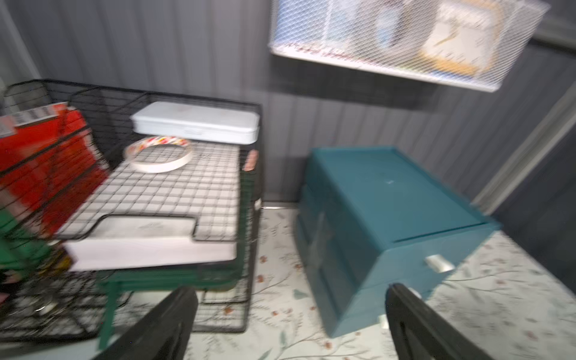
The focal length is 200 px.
From the viewpoint of this photo, the spot at (202, 59) is 373 mm away.
Seen from the camera, the spot at (319, 79) lies at a depth of 424 mm.
Relative to the camera, the spot at (212, 74) sits at a depth of 390 mm.
The spot at (166, 115) sits 353 mm from the camera.
The spot at (191, 228) is at a depth of 228 mm.
The range from the camera to the spot at (424, 255) is 240 mm.
The spot at (523, 294) lies at a distance from the spot at (191, 228) of about 681 mm.
